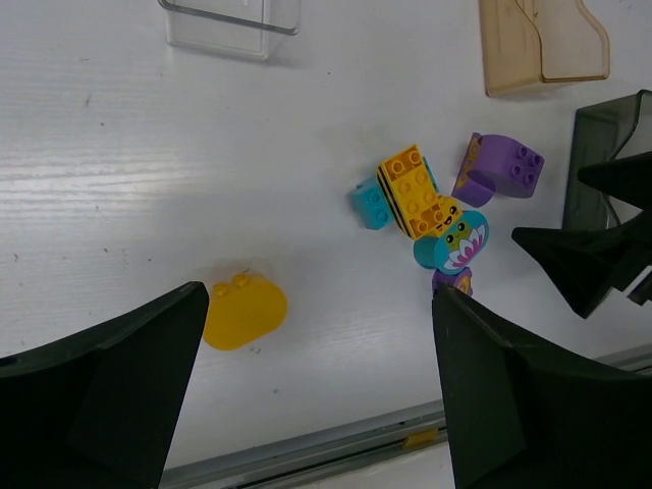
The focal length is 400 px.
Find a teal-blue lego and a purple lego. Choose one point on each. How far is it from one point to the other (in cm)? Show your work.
Teal-blue lego: at (370, 204), depth ≈ 29.9 cm
Purple lego: at (467, 191), depth ≈ 36.2 cm
Gap in the image plane ≈ 9.7 cm
Depth gap = 36.2 − 29.9 = 6.3 cm
Straight-line distance = √(gap in the image plane² + depth gap²) = √(9.7² + 6.3²) = 11.6 cm
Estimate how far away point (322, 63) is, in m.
0.313
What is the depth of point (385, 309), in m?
0.358
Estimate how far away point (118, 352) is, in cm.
8.8
